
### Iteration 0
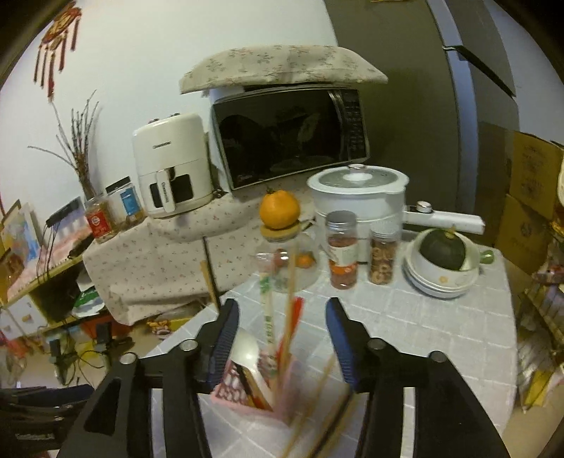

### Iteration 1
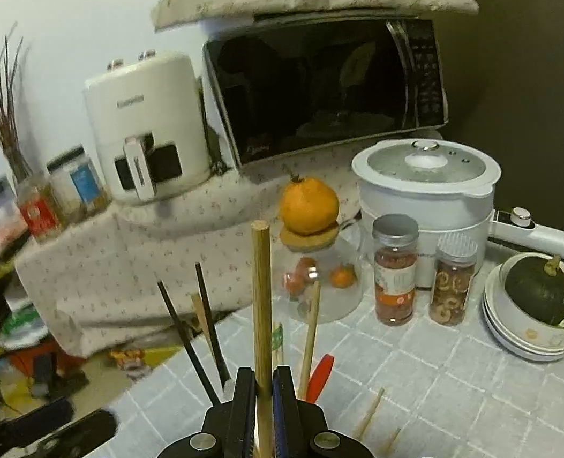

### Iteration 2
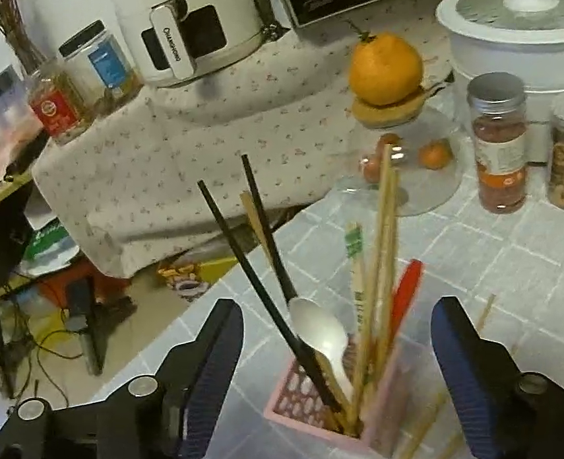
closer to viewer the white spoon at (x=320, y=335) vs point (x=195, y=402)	Point (x=195, y=402)
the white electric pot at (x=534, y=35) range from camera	0.299 m
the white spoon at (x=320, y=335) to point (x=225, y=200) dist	0.480 m
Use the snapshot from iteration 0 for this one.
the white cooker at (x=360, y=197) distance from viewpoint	0.381 m
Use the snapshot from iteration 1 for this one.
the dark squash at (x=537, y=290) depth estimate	0.303 m
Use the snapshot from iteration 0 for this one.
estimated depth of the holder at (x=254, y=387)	0.215 m
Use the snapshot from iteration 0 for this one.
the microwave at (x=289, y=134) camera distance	0.526 m
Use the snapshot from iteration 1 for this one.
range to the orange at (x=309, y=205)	0.414 m
